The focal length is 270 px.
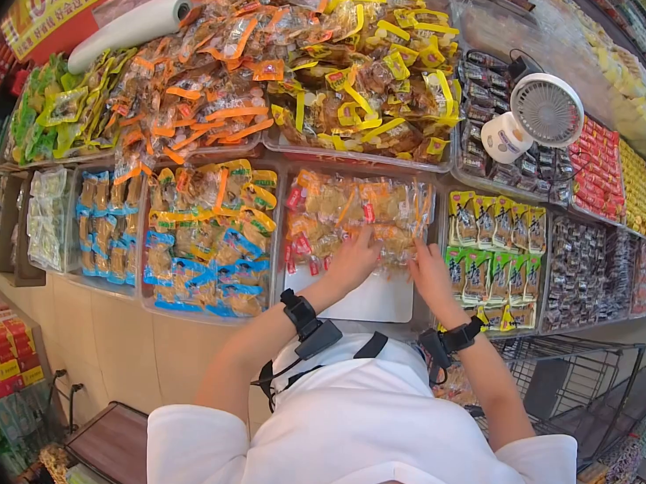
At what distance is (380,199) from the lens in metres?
0.460

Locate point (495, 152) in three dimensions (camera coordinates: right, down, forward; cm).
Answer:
(25.6, -13.7, 33.2)

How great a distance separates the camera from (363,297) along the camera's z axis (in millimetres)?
554

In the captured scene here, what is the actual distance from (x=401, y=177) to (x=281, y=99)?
0.245 m

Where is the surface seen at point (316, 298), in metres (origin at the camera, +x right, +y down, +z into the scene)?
(-0.011, 0.082, 0.389)

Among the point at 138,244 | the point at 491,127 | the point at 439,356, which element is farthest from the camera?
the point at 138,244

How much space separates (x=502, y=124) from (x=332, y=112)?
0.822 feet

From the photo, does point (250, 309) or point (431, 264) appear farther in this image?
point (250, 309)

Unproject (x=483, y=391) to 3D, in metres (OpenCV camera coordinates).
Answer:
(0.230, 0.222, 0.301)

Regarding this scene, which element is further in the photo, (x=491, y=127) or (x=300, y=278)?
(x=300, y=278)

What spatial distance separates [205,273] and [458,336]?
450mm

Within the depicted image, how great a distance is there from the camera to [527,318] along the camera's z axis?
480mm

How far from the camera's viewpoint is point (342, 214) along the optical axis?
0.471 meters

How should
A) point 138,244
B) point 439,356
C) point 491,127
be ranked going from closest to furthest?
point 491,127 < point 439,356 < point 138,244

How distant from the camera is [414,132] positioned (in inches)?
13.84

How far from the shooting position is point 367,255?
0.422 meters

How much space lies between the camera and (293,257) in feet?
1.735

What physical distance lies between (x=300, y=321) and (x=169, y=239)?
1.023ft

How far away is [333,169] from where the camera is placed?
1.550 ft

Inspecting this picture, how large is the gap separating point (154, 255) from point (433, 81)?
580mm

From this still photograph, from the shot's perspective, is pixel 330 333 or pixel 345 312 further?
pixel 345 312

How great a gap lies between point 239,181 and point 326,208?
16.6cm

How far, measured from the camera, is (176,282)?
0.477 meters
